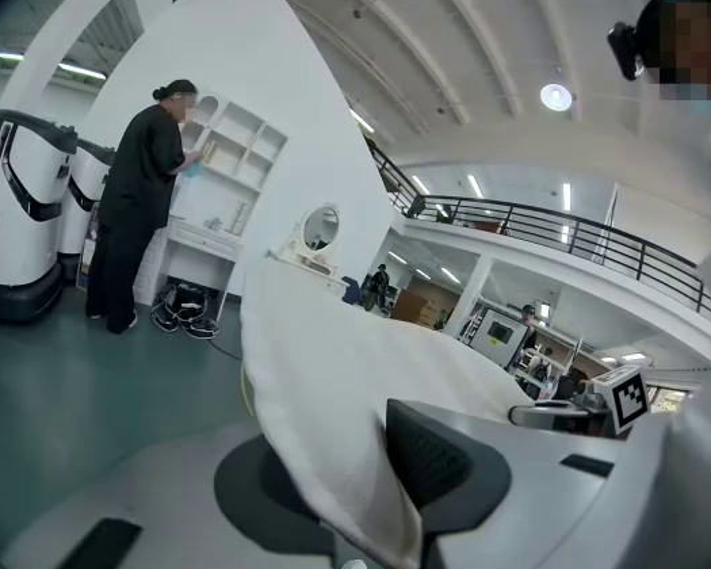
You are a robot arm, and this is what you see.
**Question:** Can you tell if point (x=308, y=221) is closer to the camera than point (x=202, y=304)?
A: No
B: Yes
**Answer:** A

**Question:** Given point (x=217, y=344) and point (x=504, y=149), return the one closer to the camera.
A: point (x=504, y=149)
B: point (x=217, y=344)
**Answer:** B

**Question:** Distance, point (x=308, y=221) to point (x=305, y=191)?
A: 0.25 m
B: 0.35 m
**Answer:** B

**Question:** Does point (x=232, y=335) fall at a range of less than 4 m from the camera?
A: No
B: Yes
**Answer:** B

